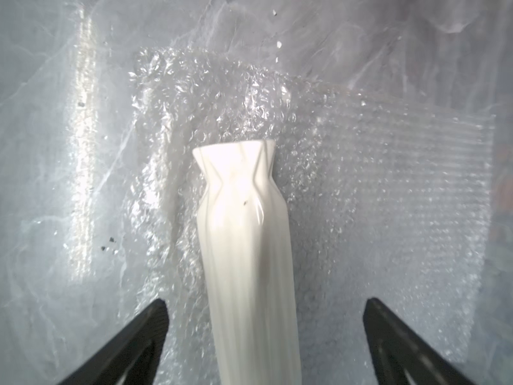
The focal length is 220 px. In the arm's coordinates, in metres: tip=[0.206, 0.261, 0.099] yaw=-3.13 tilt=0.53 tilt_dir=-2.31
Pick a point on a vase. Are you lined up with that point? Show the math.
Vase: at (249, 250)
Going straight down, the gripper lands at: (239, 278)
Gap right in the picture ≈ 0.005 m
Gap up in the picture ≈ 0.016 m
Picture right, in the arm's axes = (cos(yaw), sin(yaw)) = (cos(-3.13), sin(-3.13)) = (-1.000, -0.012)
Picture up, in the arm's axes = (-sin(yaw), cos(yaw)) = (0.012, -1.000)
Move = gap right × picture right + gap up × picture up = 0.005 × (-1.000, -0.012) + 0.016 × (0.012, -1.000) = (-0.005, -0.016) m
New position = tip + move = (0.206, 0.261) + (-0.005, -0.016) = (0.201, 0.245) m
Length of the move = √((-0.005)² + (-0.016)²) = 0.017 m
Lined up (within 0.02 m)? 0.017 < 0.02, so yes
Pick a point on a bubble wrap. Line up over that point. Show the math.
Bubble wrap: at (376, 200)
Going straight down, the gripper lands at: (239, 278)
Gap right in the picture ≈ 0.164 m
Gap up in the picture ≈ 0.028 m
Picture right, in the arm's axes = (cos(yaw), sin(yaw)) = (cos(-3.13), sin(-3.13)) = (-1.000, -0.012)
Picture up, in the arm's axes = (-sin(yaw), cos(yaw)) = (0.012, -1.000)
Move = gap right × picture right + gap up × picture up = 0.164 × (-1.000, -0.012) + 0.028 × (0.012, -1.000) = (-0.164, -0.030) m
New position = tip + move = (0.206, 0.261) + (-0.164, -0.030) = (0.042, 0.231) m
Length of the move = √((-0.164)² + (-0.030)²) = 0.167 m
Lined up before moving (within 0.02 m)? 0.167 ≥ 0.02, so no
